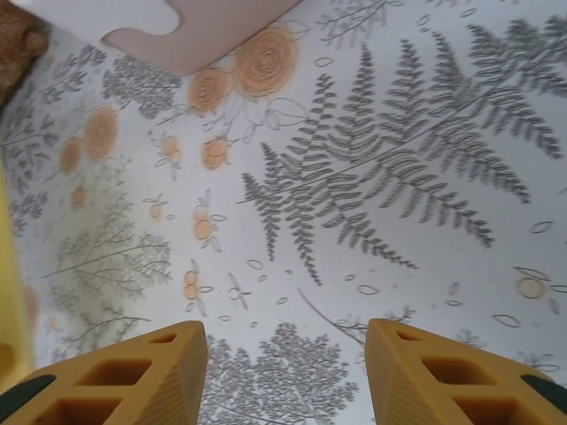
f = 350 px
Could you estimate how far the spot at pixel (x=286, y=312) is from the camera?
~170 mm

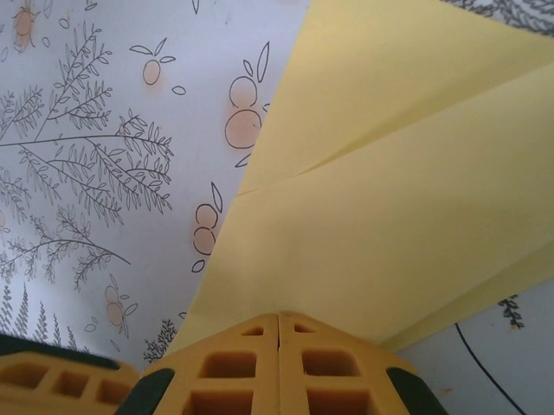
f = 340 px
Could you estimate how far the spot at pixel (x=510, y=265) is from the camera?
~63 mm

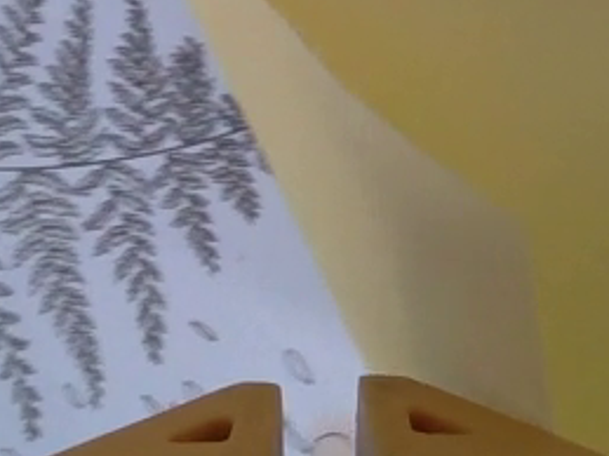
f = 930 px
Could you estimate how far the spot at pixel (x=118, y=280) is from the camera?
~163 mm

